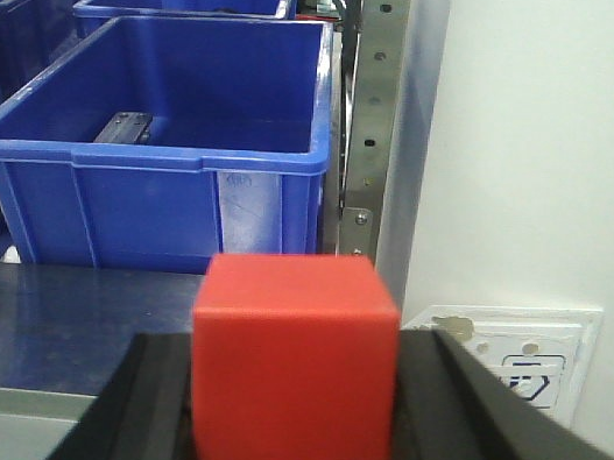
Input: the spot at (489, 76) further than 200 centimetres from cam
Reply YES or NO.
Output: NO.
Input: For this image, determine the depth of the spot at (529, 339). A rough figure will do. Tell me briefly.
Output: Looks like 88 centimetres.
Input: I'd like to know how much farther the spot at (598, 263) is than the spot at (91, 259) from where the camera is. A rough figure will do. Tell me briefly.
Output: Around 21 centimetres deeper.
Input: What depth would a depth sensor at the camera report for the spot at (592, 125)? A rough figure will do. Tell me briefly.
Output: 74 centimetres or so.
Input: What distance is the spot at (29, 143) from the camera at? A rough figure will do. Answer in a sentence.
Output: The depth is 54 centimetres.
